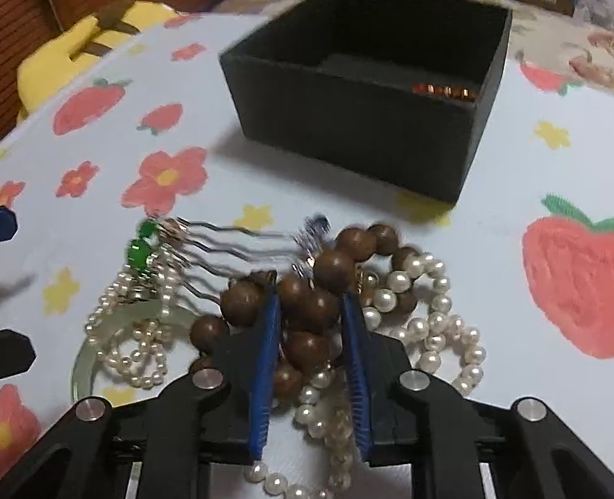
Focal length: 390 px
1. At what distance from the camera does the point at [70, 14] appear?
I'd estimate 63.9 cm.
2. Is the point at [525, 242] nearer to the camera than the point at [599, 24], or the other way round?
The point at [525, 242] is in front.
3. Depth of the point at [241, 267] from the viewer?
Depth: 17.0 cm.
